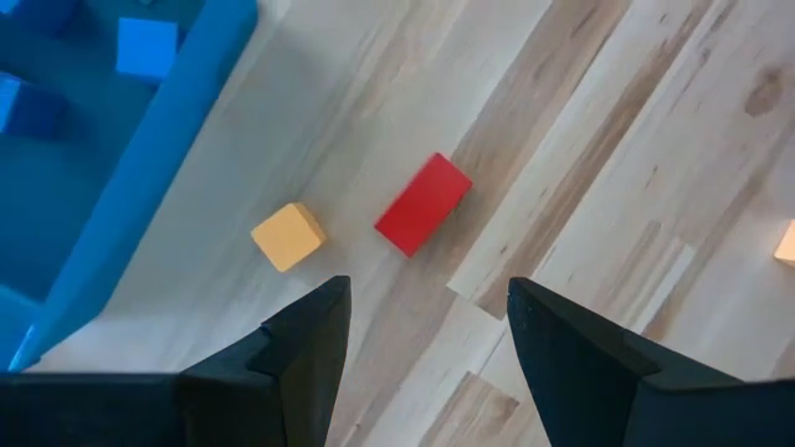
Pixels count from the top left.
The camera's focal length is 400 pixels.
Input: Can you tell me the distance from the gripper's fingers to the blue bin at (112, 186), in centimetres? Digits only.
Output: 16.5
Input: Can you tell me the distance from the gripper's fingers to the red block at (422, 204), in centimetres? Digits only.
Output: 13.8
